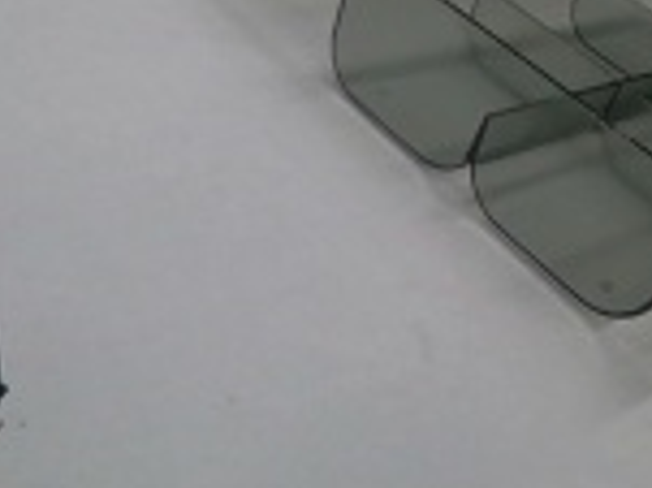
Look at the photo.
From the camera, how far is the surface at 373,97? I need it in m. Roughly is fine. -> 0.27 meters
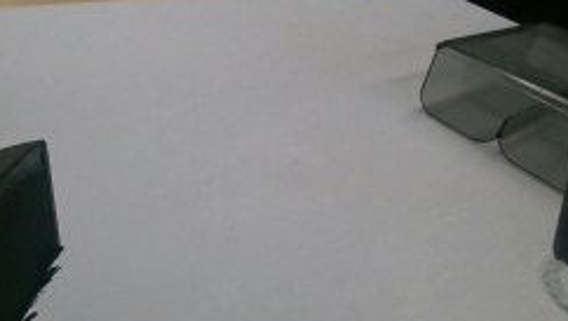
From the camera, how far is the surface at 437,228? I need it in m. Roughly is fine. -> 0.25 meters
